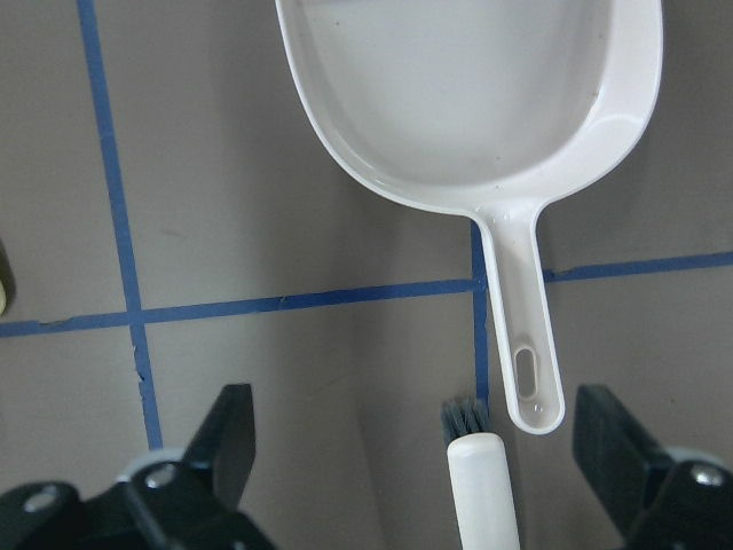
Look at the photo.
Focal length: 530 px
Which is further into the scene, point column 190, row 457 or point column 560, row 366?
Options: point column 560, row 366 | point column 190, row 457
point column 560, row 366

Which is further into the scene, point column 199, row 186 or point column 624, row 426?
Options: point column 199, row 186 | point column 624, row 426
point column 199, row 186

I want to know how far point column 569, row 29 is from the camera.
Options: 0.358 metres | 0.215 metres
0.358 metres

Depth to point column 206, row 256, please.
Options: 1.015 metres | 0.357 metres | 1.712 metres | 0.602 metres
0.357 metres

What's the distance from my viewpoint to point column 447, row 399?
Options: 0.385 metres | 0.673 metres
0.385 metres

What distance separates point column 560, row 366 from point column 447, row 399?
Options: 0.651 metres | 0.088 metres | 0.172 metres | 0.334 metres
0.088 metres

